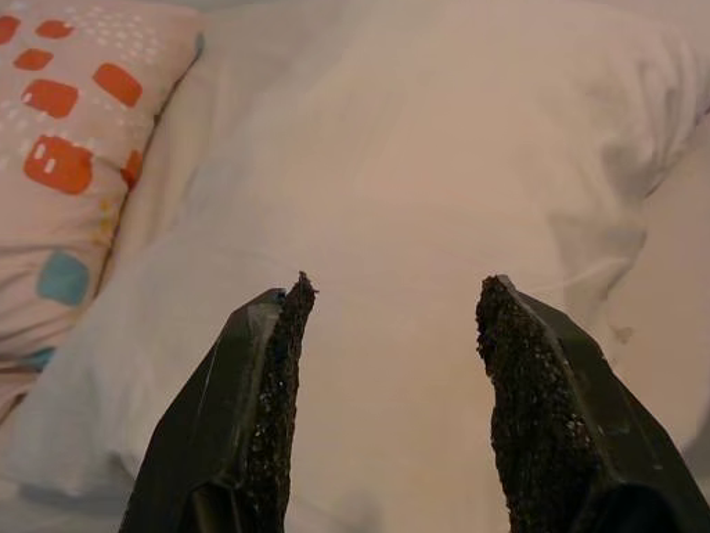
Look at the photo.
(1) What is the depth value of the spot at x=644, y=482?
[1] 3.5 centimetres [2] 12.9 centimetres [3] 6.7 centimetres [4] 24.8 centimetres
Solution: 3
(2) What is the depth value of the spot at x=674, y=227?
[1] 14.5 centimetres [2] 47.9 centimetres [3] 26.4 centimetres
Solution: 2
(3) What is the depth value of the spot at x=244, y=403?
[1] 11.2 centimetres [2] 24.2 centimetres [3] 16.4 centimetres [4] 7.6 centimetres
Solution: 4
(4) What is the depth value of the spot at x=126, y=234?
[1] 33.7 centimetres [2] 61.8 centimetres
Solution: 2
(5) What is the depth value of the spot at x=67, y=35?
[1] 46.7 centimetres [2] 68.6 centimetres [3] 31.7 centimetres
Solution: 2
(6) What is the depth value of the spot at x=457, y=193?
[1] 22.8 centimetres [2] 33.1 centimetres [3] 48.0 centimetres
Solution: 2
